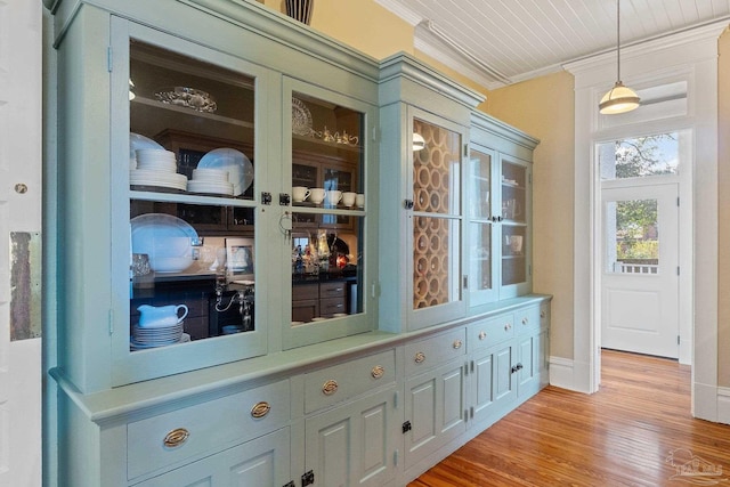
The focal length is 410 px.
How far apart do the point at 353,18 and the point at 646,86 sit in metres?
2.53

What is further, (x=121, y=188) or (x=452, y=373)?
(x=452, y=373)

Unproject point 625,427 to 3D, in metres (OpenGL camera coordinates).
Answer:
(1.91, -1.34, -2.97)

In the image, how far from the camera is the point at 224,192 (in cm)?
165

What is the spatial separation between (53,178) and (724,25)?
4288 millimetres

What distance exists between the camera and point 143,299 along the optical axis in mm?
1463

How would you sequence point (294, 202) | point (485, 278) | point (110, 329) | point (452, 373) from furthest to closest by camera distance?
point (485, 278)
point (452, 373)
point (294, 202)
point (110, 329)

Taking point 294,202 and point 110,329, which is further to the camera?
point 294,202

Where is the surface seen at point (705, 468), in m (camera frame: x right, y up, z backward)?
(2.04, -1.35, -2.43)

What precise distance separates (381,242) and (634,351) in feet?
14.2

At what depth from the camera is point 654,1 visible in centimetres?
276

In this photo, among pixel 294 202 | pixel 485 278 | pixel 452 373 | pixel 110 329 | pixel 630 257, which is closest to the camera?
pixel 110 329

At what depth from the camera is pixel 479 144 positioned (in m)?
3.21

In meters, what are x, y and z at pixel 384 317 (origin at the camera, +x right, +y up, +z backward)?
(0.11, -0.41, -2.23)

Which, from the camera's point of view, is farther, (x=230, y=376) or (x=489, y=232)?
(x=489, y=232)

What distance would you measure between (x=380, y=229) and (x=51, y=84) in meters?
1.56

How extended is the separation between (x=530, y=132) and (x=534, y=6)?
54.7 inches

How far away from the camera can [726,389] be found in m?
3.02

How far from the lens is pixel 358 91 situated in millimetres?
2141

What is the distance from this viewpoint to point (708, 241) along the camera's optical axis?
10.0 ft

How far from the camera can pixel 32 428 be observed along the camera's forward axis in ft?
4.54

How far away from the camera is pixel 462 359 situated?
267 centimetres

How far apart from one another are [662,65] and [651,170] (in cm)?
173
